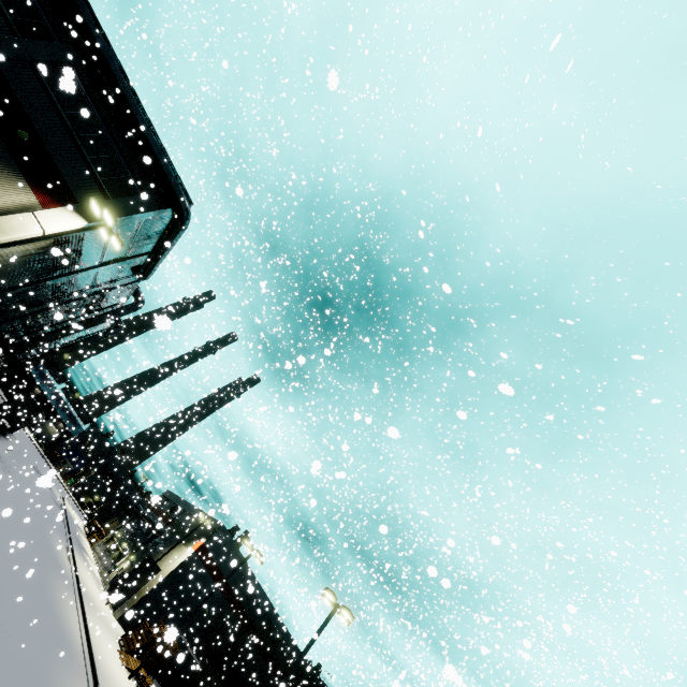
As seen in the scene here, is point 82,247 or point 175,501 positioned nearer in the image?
point 82,247

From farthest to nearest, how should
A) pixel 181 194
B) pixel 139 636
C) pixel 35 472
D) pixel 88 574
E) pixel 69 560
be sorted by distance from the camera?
1. pixel 35 472
2. pixel 88 574
3. pixel 69 560
4. pixel 139 636
5. pixel 181 194

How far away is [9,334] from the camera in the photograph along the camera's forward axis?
100 feet

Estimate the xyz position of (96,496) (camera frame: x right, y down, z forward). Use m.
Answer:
(-52.31, 32.34, 72.62)

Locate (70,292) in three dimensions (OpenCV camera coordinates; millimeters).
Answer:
(-20827, -3887, 26188)

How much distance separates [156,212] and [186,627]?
3806cm

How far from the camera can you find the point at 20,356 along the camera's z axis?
42.5m

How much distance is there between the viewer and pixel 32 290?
22.9m

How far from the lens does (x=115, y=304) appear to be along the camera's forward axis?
3797cm

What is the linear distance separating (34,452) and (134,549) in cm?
3318

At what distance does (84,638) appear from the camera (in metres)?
19.2

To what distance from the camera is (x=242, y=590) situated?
37.3m

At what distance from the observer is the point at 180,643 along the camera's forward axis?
33.0m

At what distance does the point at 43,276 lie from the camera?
2150 cm

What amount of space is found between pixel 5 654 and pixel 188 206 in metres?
19.8

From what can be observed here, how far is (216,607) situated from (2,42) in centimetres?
4565

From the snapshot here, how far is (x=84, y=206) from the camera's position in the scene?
17.1 m

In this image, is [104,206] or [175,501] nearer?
[104,206]

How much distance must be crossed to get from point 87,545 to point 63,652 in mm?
37429

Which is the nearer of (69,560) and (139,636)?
(139,636)

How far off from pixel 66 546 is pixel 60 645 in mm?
20881

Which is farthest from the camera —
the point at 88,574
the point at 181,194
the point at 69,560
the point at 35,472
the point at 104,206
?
the point at 35,472

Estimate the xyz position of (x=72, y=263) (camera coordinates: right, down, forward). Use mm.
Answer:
(-17076, -5038, 21641)
